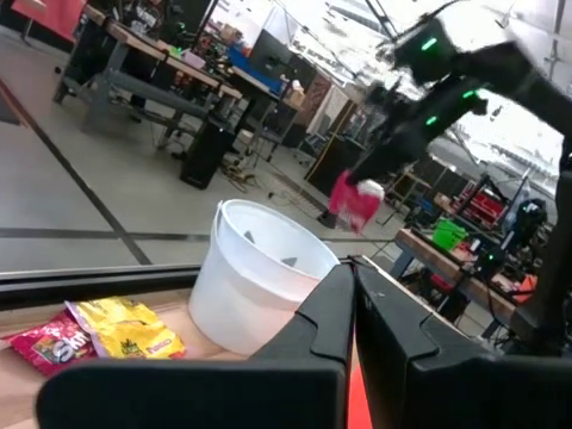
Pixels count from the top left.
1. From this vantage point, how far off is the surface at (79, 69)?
around 378.3 cm
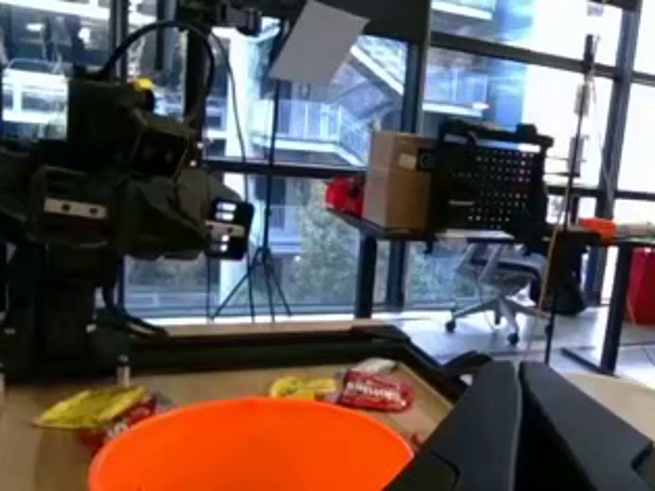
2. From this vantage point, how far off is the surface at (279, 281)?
around 388.9 cm
